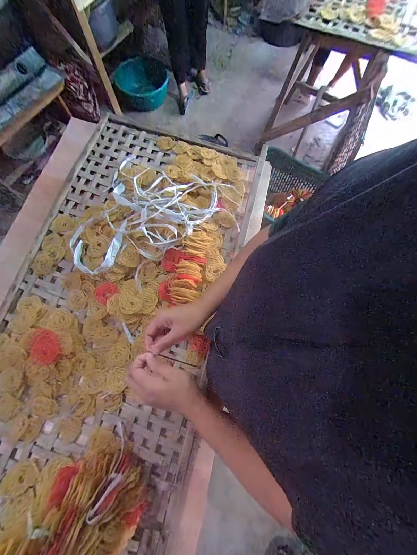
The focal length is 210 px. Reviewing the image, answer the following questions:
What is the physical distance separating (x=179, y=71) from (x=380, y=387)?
2143 millimetres

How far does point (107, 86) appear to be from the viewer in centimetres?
133.7

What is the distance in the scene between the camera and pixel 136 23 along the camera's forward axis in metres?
1.29

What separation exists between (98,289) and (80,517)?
0.44 metres

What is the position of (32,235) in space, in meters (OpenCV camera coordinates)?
(-0.548, -0.132, 0.664)

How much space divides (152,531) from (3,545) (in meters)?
0.31

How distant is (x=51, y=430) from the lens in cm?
51.6

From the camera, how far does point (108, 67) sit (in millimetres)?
1290

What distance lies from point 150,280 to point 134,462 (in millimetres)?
434

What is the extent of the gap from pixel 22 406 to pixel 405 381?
769 mm

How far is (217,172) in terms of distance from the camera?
2.264ft

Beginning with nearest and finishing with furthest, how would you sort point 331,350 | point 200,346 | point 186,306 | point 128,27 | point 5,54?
point 331,350 < point 186,306 < point 200,346 < point 5,54 < point 128,27

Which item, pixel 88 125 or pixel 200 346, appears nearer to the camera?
pixel 200 346

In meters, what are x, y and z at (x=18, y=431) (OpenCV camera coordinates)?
(-0.452, 0.367, 0.507)

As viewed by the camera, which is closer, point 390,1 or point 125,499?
point 125,499

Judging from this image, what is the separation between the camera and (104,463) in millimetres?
440

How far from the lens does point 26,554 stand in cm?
28.8

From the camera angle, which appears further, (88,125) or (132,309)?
(88,125)

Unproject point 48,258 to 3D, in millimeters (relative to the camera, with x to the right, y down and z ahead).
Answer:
(-458, -55, 610)

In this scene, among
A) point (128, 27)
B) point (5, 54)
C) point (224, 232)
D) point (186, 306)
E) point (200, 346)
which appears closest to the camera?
point (186, 306)

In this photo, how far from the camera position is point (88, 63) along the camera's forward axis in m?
1.20

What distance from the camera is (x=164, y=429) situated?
0.53m

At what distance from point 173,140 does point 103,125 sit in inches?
9.73
